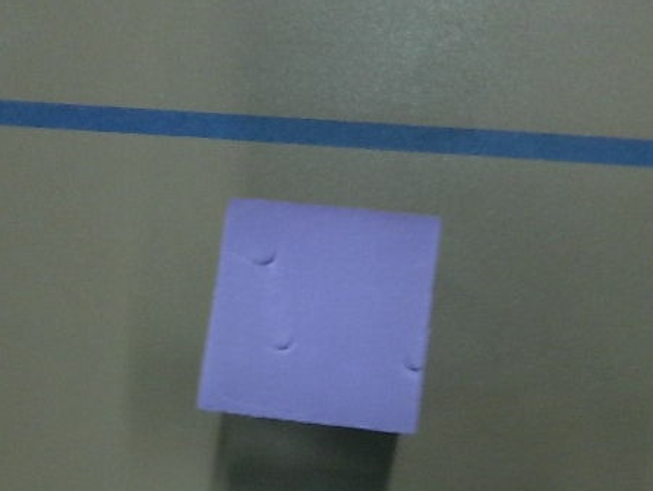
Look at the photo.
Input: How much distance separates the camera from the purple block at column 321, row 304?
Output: 18.7 cm.
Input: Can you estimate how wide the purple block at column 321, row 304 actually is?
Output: 6.0 cm.
